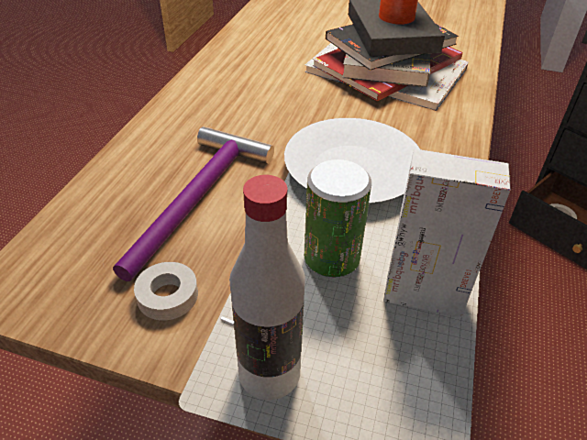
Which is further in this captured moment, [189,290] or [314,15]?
[314,15]

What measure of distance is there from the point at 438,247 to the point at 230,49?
26.08 inches

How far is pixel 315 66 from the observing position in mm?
943

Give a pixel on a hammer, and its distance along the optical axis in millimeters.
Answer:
[191,195], 677 millimeters

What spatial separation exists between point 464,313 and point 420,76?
1.429ft

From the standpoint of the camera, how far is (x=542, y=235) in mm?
1822

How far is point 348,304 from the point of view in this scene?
0.586 meters

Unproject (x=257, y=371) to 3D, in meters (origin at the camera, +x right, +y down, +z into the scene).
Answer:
(-0.032, 0.132, 0.473)

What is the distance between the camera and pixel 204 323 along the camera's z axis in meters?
0.566

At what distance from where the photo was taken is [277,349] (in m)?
0.449

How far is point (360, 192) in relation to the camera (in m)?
0.536

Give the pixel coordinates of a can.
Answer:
(336, 217)

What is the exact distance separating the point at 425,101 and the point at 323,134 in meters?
0.198

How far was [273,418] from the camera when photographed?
491 mm

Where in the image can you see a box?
[394,35]

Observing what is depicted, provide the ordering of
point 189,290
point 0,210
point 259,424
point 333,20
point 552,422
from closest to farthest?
point 259,424
point 189,290
point 333,20
point 552,422
point 0,210

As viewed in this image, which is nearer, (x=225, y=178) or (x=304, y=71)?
(x=225, y=178)

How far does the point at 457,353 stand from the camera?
1.785 feet

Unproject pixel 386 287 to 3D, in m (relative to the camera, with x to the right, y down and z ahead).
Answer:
(0.098, 0.071, 0.573)

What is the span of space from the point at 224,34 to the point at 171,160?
1.350 ft
